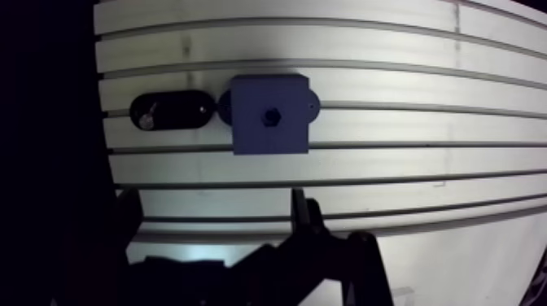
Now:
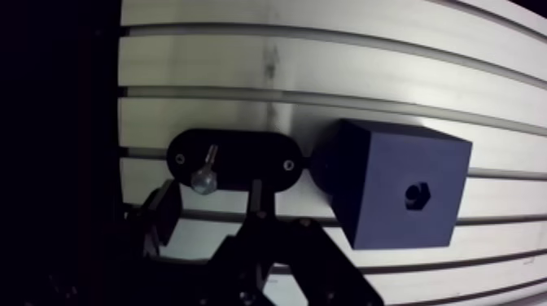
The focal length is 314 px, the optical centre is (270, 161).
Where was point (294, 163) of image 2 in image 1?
[205, 108]
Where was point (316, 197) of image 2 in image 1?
[224, 130]
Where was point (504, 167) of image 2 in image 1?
[386, 100]
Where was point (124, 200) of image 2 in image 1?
[108, 146]
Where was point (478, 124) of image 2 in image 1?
[352, 68]
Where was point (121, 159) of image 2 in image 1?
[104, 119]
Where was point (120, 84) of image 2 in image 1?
[98, 71]
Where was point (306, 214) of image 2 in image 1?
[222, 142]
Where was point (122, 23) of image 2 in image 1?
[95, 33]
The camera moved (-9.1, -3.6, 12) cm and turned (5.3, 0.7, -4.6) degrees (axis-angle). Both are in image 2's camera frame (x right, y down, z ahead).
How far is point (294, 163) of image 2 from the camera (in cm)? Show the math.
Match in image 1: (205, 108)
Lens distortion: small
Corrected for the turn = (205, 108) rotated by (-5.3, -0.7, 4.6) degrees = (205, 132)
Shift in x = 205 - 294 = -89 px
Pixels from centre = 205 - 270 = -65 px
Depth = (focal length * move right - pixels from centre * move ahead) / shift = (314 * (-9.1) - (-65) * 12) / (-89) = (-2857.4 - (-780)) / (-89) = -2077.4 / (-89) = 23.3 cm
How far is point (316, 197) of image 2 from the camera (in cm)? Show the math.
Match in image 1: (224, 130)
Lens distortion: small
Corrected for the turn = (224, 130) rotated by (-5.3, -0.7, 4.6) degrees = (222, 155)
Shift in x = 222 - 316 = -94 px
Pixels from centre = 222 - 270 = -48 px
Depth = (focal length * move right - pixels from centre * move ahead) / shift = (314 * (-9.1) - (-48) * 12) / (-94) = (-2857.4 - (-576)) / (-94) = -2281.4 / (-94) = 24.3 cm
